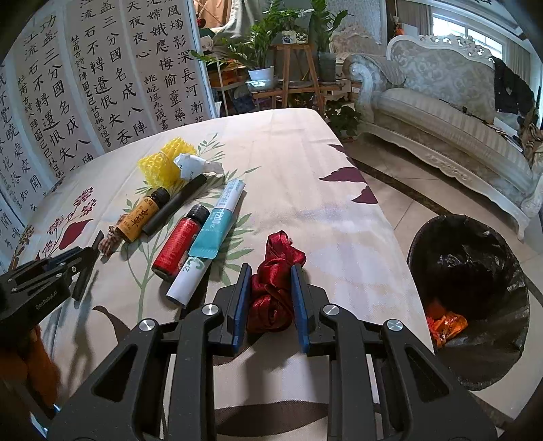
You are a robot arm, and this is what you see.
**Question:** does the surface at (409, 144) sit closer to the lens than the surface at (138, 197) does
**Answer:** No.

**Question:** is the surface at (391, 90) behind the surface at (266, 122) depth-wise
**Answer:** Yes.

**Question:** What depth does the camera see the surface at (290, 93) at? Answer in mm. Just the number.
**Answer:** 1078

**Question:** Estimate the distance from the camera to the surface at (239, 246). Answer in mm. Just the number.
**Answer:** 168

